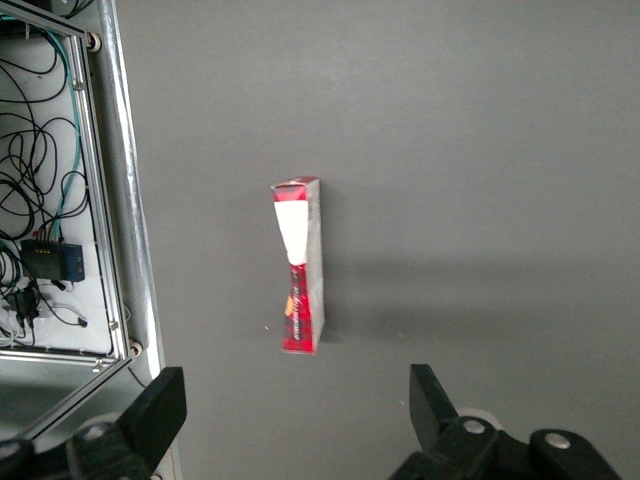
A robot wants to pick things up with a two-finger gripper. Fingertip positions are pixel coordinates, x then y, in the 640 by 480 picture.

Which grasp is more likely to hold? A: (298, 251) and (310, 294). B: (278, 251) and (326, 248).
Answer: B

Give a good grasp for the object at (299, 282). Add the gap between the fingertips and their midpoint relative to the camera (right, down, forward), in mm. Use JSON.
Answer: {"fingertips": [[282, 266], [326, 262]], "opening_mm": 57, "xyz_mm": [-23, 24, 485]}

